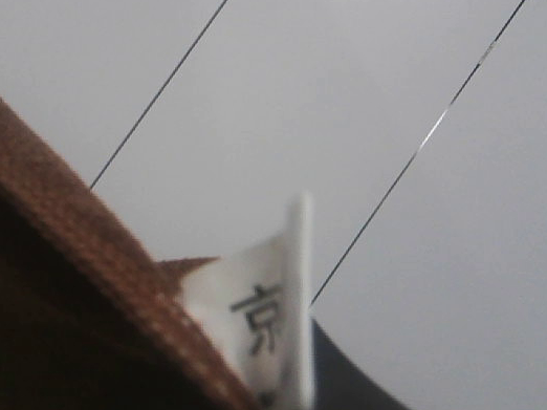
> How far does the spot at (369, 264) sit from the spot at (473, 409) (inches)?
9in
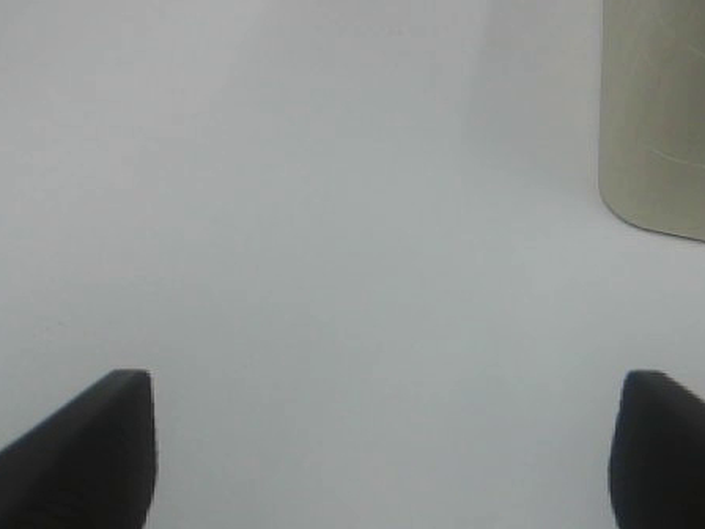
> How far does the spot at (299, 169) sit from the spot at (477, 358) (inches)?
6in
